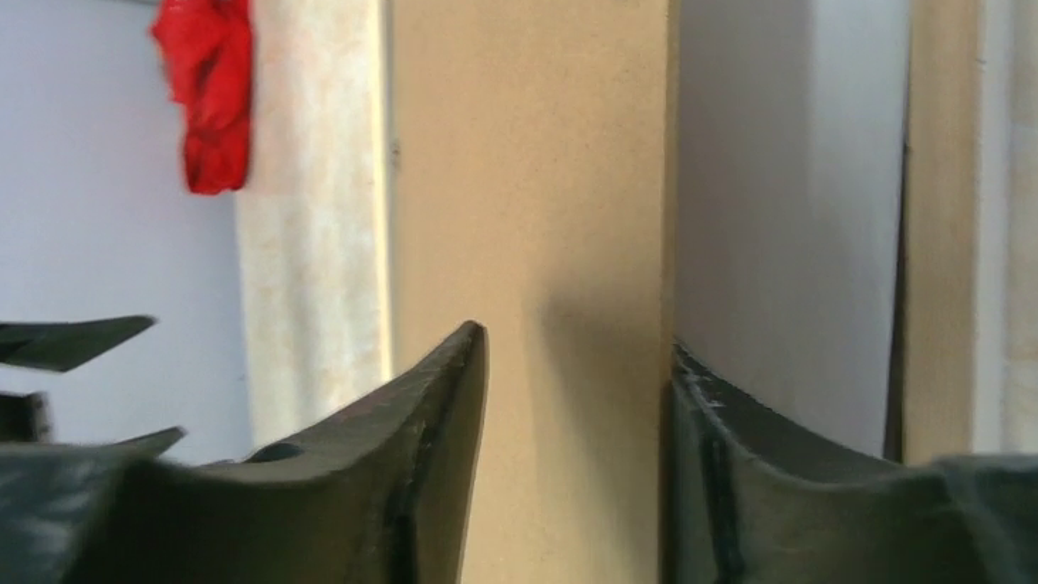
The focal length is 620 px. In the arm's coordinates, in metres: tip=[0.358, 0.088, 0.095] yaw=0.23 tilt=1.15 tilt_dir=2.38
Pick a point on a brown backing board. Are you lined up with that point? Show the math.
Brown backing board: at (957, 97)
Spot straight below the gripper: (563, 331)
Offset right in the image: about 0.061 m
Offset up in the image: about 0.059 m
Image right, in the arm's axes = (cos(yaw), sin(yaw)) = (cos(0.23), sin(0.23)) = (0.974, 0.228)
Image up, in the arm's axes = (-sin(yaw), cos(yaw)) = (-0.228, 0.974)
Move = offset right * image right + offset up * image up = 0.061 * (0.974, 0.228) + 0.059 * (-0.228, 0.974) = (0.046, 0.071) m
Goal = tip + move = (0.358, 0.088) + (0.046, 0.071) = (0.404, 0.159) m
Distance to move = sqrt(0.046^2 + 0.071^2) = 0.085 m
Lined up (within 0.02 m)? 0.085 >= 0.02, so no
